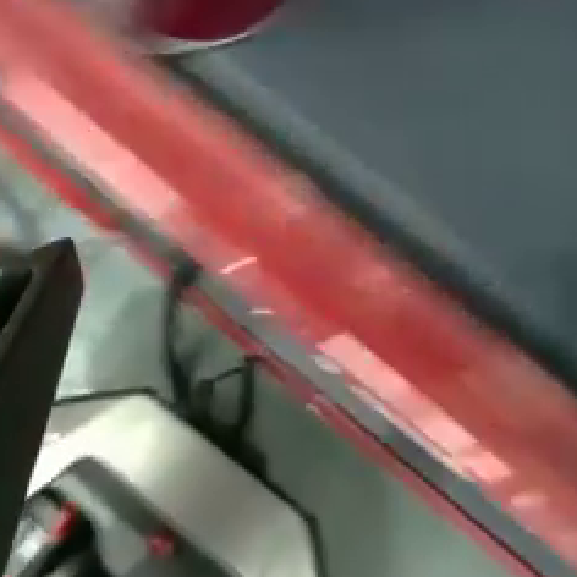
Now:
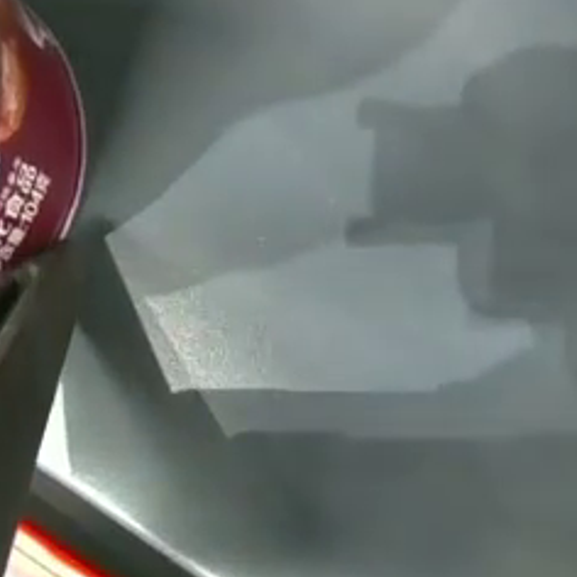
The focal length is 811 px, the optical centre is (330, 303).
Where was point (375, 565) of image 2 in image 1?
[471, 206]
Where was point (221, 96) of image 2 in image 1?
out of view
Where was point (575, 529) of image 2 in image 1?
out of view
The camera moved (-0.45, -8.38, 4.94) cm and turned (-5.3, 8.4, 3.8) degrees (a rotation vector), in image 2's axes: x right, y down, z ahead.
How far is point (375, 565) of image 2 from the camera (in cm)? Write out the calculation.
Match in image 1: (471, 206)
Lens distortion: small
Corrected for the turn = (471, 206) rotated by (5.3, -8.4, -3.8) degrees = (343, 125)
Parallax in y = 125 - 565 = -440 px
Pixels from centre = 125 - 303 = -178 px
Depth = (focal length × move down - pixels from centre × move ahead) / parallax = (811 × (-8.38) - (-178) × 4.94) / (-440) = (-6796.18 - (-879.32)) / (-440) = -5916.86 / (-440) = 13.4 cm
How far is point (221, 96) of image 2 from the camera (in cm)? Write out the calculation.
Match in image 1: out of view, so can't triangulate
Depth ≈ 14.0 cm
